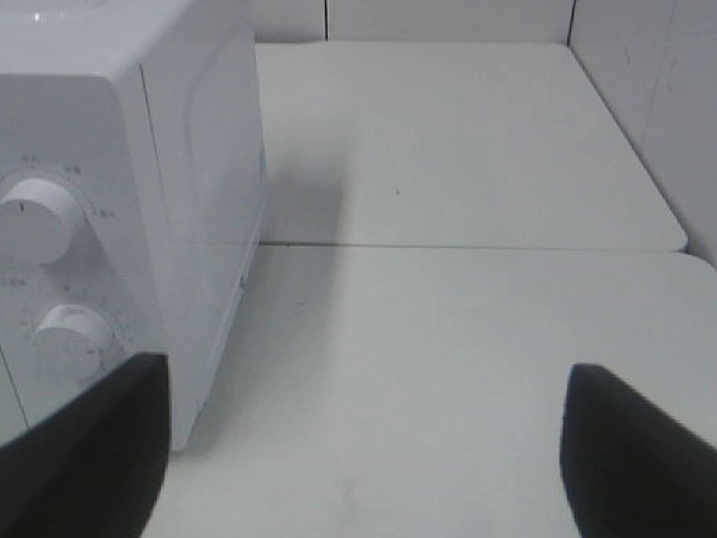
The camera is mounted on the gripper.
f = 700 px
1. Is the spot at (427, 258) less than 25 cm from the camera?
No.
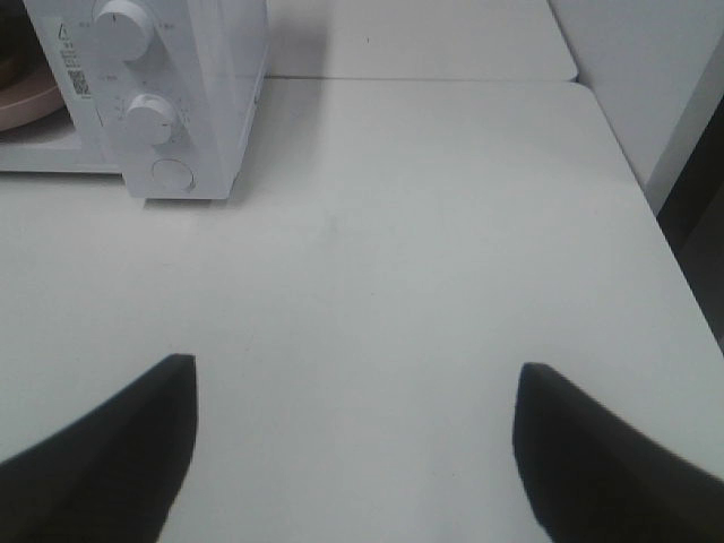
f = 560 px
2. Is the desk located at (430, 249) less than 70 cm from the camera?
Yes.
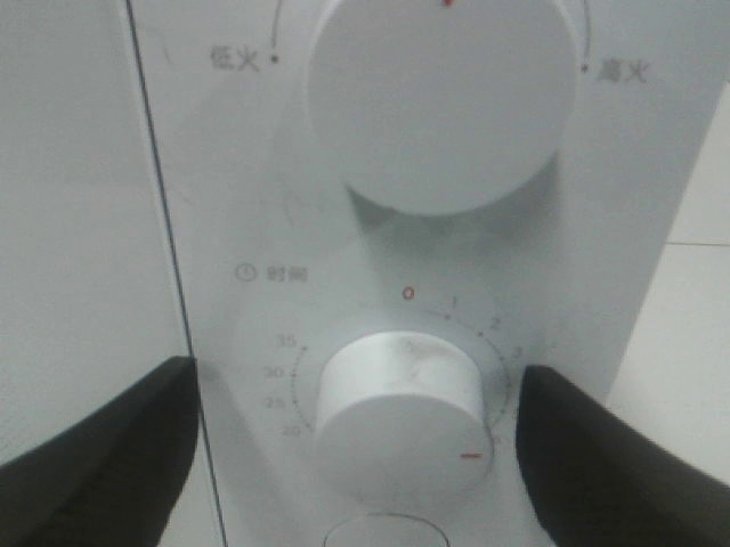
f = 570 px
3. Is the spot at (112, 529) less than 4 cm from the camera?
No.
